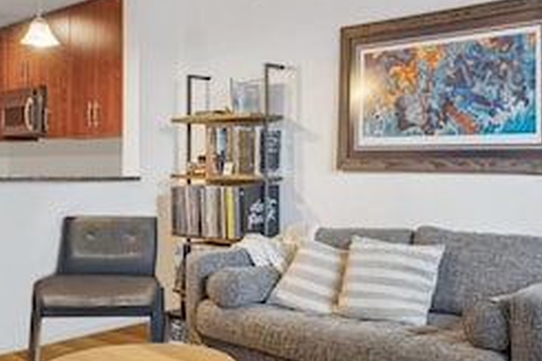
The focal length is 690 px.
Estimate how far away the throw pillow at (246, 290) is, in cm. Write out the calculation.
Edges: (205, 290), (276, 284)
Actual span: about 32.1 cm
Span in the image = sqrt((276 - 205)^2 + (290 - 284)^2) = 71 px
Distance = focal length * actual span / span in the image = 690 * 32.1 / 71 = 312.0 cm
